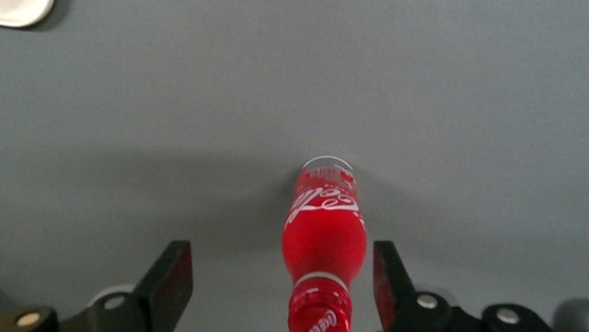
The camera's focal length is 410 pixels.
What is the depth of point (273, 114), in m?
0.341
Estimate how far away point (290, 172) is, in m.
0.347
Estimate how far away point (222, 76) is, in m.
0.339
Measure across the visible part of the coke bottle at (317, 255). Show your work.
Real size ~ 4.4 cm
Edge pixels: (283, 255), (365, 255)
Size in the image = 365 - 283 = 82 px
